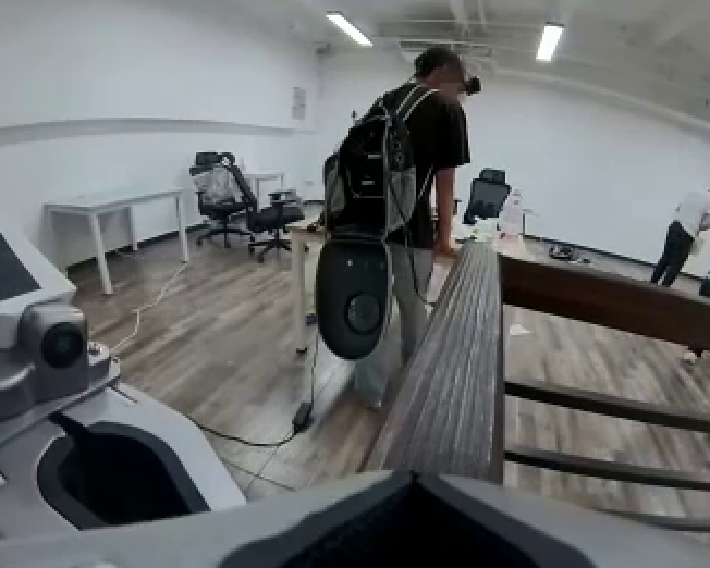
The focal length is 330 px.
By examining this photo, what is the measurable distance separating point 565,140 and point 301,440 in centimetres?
537.6

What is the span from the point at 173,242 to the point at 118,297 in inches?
60.17

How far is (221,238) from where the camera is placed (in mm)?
4016

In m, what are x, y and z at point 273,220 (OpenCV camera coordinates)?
(-0.804, -0.621, 3.268)

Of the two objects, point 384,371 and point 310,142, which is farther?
point 310,142

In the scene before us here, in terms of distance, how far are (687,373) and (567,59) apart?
470.8 cm

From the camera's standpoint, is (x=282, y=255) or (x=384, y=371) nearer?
(x=384, y=371)

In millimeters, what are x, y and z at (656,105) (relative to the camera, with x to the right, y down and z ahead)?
(4433, -2916, 3509)

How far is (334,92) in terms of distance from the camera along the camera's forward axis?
214.88 inches

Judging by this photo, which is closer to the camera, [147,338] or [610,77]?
[147,338]

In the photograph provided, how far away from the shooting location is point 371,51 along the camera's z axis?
505.2 centimetres

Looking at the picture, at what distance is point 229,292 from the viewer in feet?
8.458

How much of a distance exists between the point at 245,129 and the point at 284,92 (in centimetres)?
102.3

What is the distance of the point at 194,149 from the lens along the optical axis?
12.703ft

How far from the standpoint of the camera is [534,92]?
4.277m

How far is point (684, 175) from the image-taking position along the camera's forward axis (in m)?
3.575

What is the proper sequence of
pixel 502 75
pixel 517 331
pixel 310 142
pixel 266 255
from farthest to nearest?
1. pixel 310 142
2. pixel 502 75
3. pixel 266 255
4. pixel 517 331

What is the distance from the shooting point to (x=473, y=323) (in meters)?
0.251

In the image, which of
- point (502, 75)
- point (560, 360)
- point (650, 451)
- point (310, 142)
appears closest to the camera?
point (650, 451)

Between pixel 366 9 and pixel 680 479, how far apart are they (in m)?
5.562

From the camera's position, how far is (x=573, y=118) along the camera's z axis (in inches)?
163.21

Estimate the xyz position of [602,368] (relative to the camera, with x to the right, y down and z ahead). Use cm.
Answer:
(156.6, 52.7, 170.3)

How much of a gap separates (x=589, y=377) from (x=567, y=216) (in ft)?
12.579
